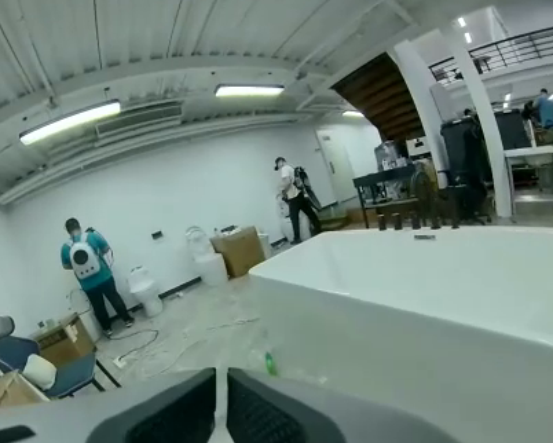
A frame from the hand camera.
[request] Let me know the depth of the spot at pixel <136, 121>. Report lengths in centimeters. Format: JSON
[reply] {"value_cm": 255.2}
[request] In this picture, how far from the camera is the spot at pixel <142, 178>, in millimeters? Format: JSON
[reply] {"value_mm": 3140}
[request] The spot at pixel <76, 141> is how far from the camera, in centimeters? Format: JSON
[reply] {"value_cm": 220.0}
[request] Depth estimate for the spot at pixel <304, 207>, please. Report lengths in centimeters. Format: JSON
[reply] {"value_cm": 411.4}
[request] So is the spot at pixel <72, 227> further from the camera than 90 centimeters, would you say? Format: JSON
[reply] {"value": true}
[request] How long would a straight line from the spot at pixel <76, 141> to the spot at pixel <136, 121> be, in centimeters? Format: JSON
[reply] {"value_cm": 99.3}
